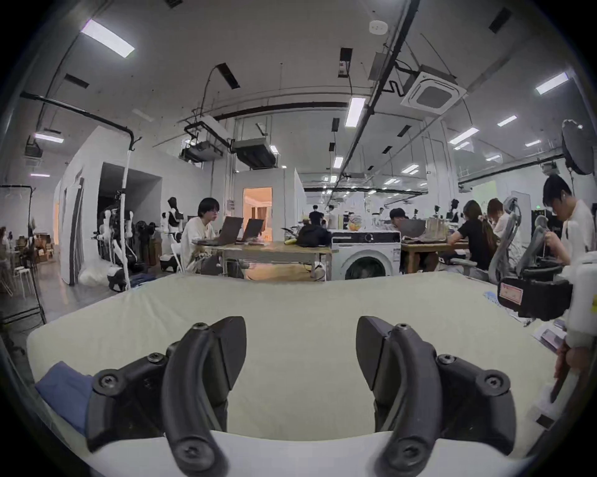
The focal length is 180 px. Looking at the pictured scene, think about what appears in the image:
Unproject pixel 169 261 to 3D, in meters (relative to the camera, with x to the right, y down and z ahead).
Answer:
(-2.593, 0.456, 2.927)

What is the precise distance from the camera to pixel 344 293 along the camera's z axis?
30.59 inches

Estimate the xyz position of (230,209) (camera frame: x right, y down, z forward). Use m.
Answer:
(-2.411, -1.067, 5.923)

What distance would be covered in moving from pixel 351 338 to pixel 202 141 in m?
5.964

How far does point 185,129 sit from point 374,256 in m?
5.334

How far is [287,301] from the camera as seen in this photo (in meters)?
0.700

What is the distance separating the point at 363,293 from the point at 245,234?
1.052 m

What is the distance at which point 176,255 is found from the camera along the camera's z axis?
1591mm

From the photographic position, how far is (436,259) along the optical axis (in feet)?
4.881

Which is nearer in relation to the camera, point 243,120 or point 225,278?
point 225,278

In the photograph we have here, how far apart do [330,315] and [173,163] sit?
18.602 feet

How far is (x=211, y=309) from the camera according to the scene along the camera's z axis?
581 millimetres

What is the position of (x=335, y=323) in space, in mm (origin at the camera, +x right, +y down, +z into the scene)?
(117, 269, 515)

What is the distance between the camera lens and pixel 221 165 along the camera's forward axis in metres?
5.486

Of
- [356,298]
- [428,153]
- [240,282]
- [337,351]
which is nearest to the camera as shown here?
[337,351]

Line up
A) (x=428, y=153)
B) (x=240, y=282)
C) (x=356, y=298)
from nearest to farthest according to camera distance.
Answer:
1. (x=356, y=298)
2. (x=240, y=282)
3. (x=428, y=153)

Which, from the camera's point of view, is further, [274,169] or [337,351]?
[274,169]

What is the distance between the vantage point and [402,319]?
487 millimetres

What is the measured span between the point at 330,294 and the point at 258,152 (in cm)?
526.3

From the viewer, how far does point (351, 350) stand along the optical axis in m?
0.375

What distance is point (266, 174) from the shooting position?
602.0 cm

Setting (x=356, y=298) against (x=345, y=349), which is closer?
(x=345, y=349)

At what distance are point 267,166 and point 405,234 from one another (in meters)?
5.572
